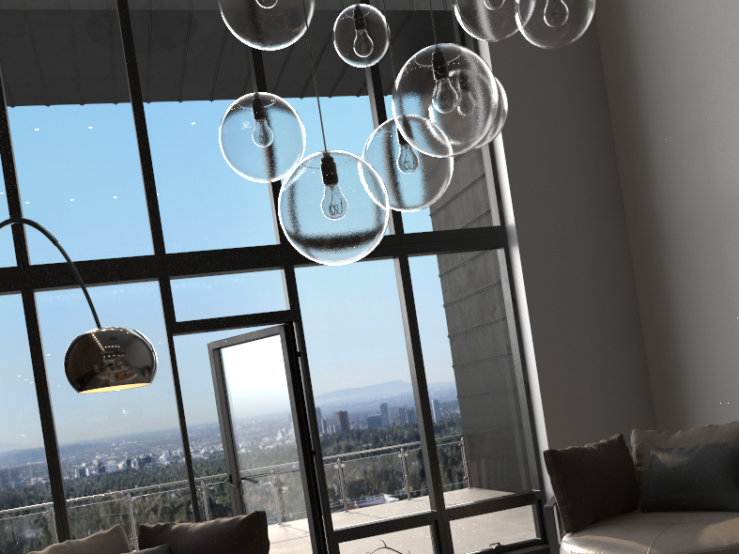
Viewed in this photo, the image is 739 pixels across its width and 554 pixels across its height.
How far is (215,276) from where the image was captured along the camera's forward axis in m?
5.83

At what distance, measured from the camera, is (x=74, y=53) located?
586 centimetres

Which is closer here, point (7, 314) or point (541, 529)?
point (7, 314)

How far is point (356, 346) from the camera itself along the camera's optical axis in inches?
237

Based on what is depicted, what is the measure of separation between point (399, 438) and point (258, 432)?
1.05 m

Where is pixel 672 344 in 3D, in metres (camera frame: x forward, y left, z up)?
(6.04, -2.25, -0.49)

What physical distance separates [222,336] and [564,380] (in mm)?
17469

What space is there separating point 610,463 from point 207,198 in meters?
3.26

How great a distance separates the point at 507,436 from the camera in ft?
20.4

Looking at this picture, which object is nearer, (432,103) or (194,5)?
(432,103)

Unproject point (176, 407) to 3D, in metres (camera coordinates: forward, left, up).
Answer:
(5.57, 1.32, -0.88)

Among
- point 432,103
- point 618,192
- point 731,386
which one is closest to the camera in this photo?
point 432,103

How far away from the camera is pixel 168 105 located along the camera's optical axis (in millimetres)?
5970

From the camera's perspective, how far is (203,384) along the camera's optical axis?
2240 cm

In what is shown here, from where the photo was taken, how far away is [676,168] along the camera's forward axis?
592cm

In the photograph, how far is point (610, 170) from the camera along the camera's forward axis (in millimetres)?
6570

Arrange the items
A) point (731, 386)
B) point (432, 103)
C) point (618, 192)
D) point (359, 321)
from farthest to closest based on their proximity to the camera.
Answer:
point (618, 192)
point (359, 321)
point (731, 386)
point (432, 103)

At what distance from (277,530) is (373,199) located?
4707 millimetres

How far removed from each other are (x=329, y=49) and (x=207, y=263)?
1881 mm

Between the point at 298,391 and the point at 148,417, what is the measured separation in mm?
1038

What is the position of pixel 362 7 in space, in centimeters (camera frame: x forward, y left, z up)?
(247, 2, 75)

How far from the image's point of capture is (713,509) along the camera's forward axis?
4.51 metres
